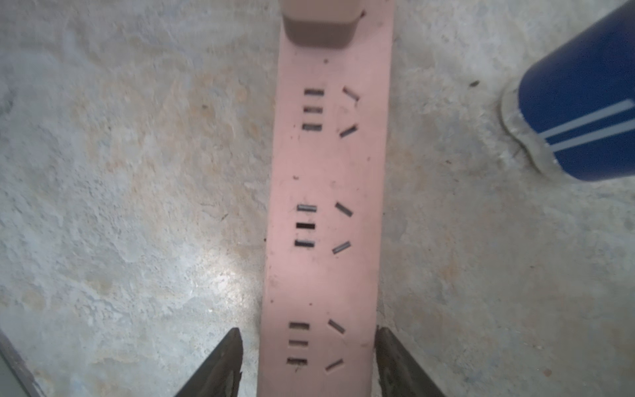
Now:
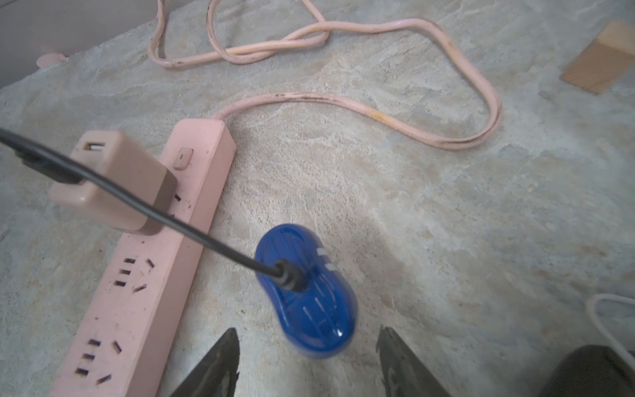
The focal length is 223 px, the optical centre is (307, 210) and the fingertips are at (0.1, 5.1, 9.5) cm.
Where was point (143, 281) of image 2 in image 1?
[350, 119]
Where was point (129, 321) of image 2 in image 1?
[351, 177]
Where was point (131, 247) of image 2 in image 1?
[308, 71]
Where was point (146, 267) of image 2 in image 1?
[348, 99]
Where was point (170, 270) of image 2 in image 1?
[387, 102]
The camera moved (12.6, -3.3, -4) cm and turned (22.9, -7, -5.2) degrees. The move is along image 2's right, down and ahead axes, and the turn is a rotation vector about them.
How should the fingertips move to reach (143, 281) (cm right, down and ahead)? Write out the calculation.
In image 1: (350, 119)
Lens distortion: small
Without the rotation = (350, 119) rotated by (-22.9, 7, 5.2) degrees = (379, 217)
Shift in x = 379 - 143 = 236 px
Pixels from centre = 379 - 307 = 72 px
Depth = (focal length * move right - pixels from centre * move ahead) / shift = (223 * 12.6 - 72 * (-4)) / 236 = (2809.8 - (-288)) / 236 = 3097.8 / 236 = 13.1 cm
Right of the camera: about -9.7 cm
Down from the camera: about 3.9 cm
Offset = (right, down, depth) - fingertips = (-9.7, 3.9, 13.1) - (0.1, 5.1, 9.5) = (-9.8, -1.2, 3.6) cm
If I closed now, would that point be between the fingertips? no
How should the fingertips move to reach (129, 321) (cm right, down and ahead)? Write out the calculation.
In image 1: (351, 177)
Lens distortion: small
Without the rotation = (351, 177) rotated by (-22.9, 7, 5.2) degrees = (381, 274)
Shift in x = 381 - 129 = 252 px
Pixels from centre = 381 - 307 = 74 px
Depth = (focal length * move right - pixels from centre * move ahead) / shift = (223 * 12.6 - 74 * (-4)) / 252 = (2809.8 - (-296)) / 252 = 3105.8 / 252 = 12.3 cm
Right of the camera: about -9.8 cm
Down from the camera: about 5.7 cm
Offset = (right, down, depth) - fingertips = (-9.8, 5.7, 12.3) - (0.1, 5.1, 9.5) = (-9.9, 0.6, 2.8) cm
If I closed now, would that point be between the fingertips? no
